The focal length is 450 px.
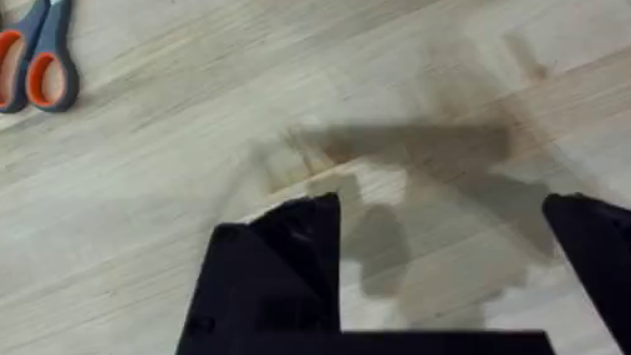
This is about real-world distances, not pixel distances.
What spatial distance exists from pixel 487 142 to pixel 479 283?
0.110 meters

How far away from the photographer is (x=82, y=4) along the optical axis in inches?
15.38

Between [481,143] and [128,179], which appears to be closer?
[481,143]

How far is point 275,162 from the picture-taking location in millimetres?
369

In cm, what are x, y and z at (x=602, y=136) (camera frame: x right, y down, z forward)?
(22.2, -3.2, 33.8)

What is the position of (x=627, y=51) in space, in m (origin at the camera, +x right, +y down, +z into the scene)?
(0.241, -0.097, 0.336)

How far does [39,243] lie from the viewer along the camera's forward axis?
0.393 meters

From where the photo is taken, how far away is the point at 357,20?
14.25 inches

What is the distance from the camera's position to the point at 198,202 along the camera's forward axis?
37.7cm

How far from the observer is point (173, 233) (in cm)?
37.9

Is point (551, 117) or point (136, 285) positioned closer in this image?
point (551, 117)

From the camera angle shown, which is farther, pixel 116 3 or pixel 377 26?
pixel 116 3

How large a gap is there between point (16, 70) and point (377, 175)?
0.308 m

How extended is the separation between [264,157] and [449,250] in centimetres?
16.6

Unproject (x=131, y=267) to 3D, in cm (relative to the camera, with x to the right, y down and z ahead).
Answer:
(-15.1, 7.4, 38.3)

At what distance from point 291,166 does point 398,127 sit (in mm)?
91

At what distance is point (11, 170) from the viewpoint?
1.303 ft

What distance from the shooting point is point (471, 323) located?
35.0 cm

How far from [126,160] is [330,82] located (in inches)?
7.11

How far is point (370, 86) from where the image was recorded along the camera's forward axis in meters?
0.360

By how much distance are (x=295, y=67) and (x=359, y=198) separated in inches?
4.63
